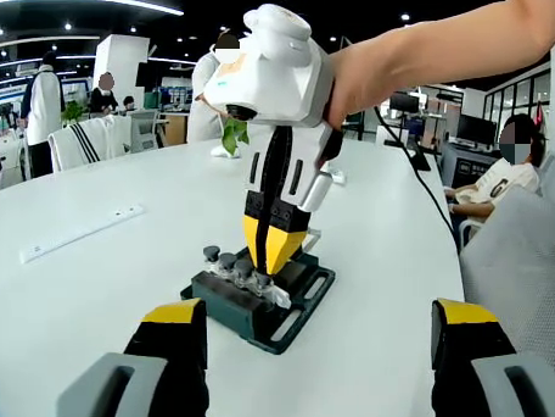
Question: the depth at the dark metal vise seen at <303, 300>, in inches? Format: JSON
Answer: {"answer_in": 10.9}

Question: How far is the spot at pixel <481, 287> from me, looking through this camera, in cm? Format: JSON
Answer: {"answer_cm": 26.9}

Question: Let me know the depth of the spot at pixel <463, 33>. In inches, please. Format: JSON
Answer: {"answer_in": 5.0}

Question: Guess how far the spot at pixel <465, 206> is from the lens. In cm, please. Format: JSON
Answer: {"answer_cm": 92.8}

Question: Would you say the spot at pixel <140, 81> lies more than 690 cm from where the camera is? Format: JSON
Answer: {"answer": false}

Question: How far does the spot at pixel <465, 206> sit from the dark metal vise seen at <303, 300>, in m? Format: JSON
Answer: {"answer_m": 1.040}

